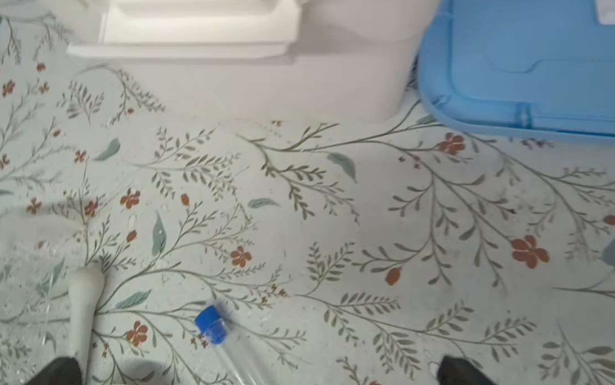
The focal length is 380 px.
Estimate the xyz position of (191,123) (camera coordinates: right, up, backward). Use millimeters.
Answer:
(-96, 54, -295)

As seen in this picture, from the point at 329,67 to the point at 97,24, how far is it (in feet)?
0.403

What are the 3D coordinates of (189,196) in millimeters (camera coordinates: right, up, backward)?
(-91, -2, -278)

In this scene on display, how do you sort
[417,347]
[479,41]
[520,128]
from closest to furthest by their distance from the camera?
[417,347], [520,128], [479,41]

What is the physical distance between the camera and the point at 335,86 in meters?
0.225

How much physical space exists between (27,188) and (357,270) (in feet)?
0.923

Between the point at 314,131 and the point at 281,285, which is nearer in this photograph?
the point at 281,285

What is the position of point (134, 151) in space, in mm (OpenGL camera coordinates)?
(-145, 32, -293)

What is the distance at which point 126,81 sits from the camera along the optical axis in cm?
31.3

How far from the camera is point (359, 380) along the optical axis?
0.235 m

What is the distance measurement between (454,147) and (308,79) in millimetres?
113

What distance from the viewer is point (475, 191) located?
0.257 metres

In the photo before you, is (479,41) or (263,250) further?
(479,41)

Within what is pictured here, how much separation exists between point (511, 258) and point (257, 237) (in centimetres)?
15.8

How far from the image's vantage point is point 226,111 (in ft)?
0.902

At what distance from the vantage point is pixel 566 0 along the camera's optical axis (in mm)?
285

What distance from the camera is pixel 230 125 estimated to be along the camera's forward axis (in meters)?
0.290

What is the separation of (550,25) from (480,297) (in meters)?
0.186

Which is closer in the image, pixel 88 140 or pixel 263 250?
pixel 263 250

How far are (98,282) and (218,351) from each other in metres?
0.100

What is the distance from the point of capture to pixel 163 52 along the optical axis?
0.147 metres

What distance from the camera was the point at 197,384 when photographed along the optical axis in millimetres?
243

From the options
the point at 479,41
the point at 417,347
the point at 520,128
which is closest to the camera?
the point at 417,347
